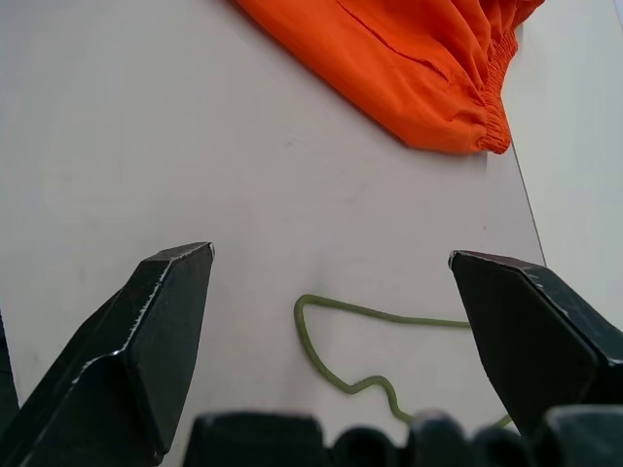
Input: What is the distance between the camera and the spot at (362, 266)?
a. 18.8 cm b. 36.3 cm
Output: a
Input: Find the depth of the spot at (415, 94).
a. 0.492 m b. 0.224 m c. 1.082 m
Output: b
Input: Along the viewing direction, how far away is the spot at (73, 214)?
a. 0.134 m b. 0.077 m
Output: a
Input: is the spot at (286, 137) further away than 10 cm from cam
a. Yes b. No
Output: a
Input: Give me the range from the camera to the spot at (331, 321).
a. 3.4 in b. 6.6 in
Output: b
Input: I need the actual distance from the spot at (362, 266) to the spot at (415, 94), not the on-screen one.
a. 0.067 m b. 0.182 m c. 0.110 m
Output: c
